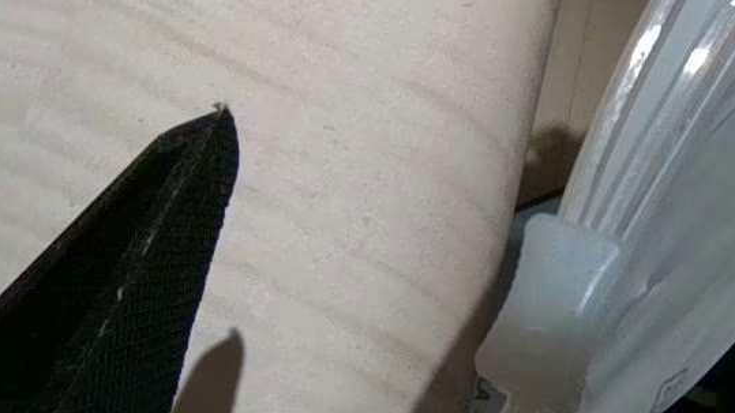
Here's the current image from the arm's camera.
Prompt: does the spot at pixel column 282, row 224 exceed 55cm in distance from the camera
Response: No.

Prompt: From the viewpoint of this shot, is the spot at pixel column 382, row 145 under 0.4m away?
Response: Yes.

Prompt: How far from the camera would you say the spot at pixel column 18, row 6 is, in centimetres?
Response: The camera is 25.0cm from the spot at pixel column 18, row 6.

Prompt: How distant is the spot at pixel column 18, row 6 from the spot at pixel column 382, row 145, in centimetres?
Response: Looks like 10.3cm.

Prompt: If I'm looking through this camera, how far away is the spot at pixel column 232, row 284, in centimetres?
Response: Close to 22.9cm.

